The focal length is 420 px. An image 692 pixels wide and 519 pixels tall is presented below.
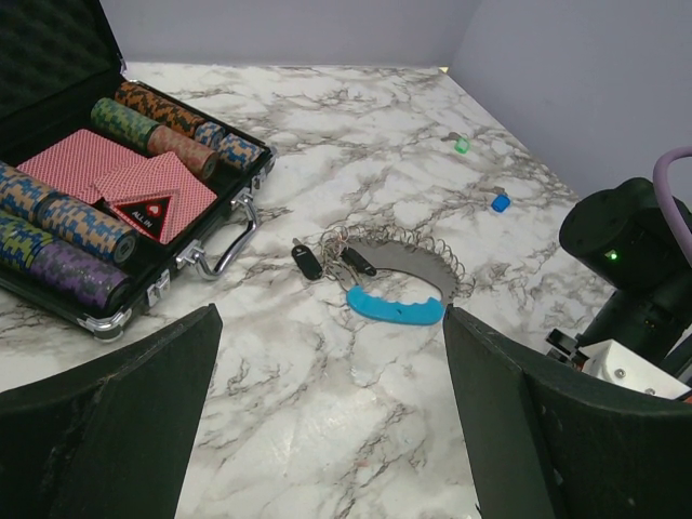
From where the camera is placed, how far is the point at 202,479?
31.2cm

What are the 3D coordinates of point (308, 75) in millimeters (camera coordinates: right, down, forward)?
(-71, -335, 746)

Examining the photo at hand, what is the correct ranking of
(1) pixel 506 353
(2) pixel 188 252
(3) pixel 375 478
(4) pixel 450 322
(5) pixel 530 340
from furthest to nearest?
(5) pixel 530 340, (2) pixel 188 252, (3) pixel 375 478, (4) pixel 450 322, (1) pixel 506 353

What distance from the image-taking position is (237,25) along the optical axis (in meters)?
0.660

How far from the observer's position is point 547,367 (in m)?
0.093

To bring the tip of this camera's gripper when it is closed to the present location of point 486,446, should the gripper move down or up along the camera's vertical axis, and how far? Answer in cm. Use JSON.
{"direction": "down", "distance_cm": 2.8}

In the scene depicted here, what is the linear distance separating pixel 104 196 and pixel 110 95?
0.164 metres

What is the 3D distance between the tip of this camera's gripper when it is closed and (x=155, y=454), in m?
0.068

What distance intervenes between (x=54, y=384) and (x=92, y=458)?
0.053 feet

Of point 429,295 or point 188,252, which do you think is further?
point 429,295

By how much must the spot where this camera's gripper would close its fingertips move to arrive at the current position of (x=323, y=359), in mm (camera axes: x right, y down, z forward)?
(-18, 72, 257)

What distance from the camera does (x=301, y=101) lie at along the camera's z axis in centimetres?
68.4

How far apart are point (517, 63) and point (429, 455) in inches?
31.47

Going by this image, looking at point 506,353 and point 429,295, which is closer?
point 506,353

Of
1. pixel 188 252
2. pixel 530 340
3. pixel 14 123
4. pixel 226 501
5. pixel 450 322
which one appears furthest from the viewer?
pixel 530 340

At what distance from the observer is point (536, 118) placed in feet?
2.789

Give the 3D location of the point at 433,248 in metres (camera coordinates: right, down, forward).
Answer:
(0.110, -0.022, 0.556)

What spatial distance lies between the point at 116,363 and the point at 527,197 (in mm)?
730

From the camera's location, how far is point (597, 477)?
6.0cm

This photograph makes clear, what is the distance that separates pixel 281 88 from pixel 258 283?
15.73 inches

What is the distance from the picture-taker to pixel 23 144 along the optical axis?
416 millimetres

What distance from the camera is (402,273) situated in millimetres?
511

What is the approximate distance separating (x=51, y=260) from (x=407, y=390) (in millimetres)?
330

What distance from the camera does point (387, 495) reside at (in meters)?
0.346

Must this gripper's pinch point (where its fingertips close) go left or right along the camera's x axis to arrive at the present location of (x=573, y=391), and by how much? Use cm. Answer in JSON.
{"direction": "right", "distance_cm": 4.7}

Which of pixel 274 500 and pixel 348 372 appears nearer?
pixel 274 500

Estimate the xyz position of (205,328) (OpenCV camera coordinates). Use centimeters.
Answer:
(-4.6, 2.0, 13.5)
